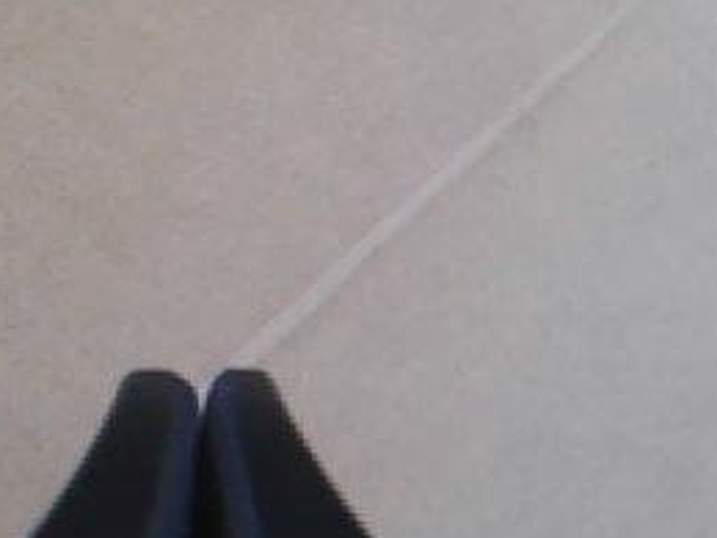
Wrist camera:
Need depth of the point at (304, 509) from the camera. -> Around 0.096 metres.
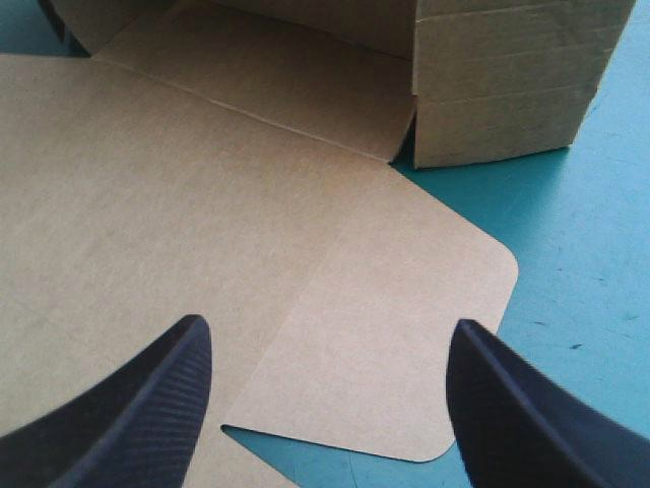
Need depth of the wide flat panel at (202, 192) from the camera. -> Around 0.324 metres.
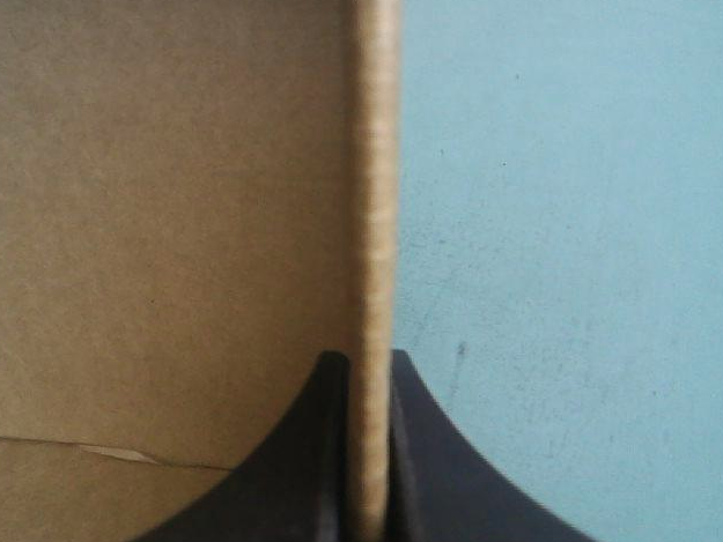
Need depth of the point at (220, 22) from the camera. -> Around 0.147 metres.
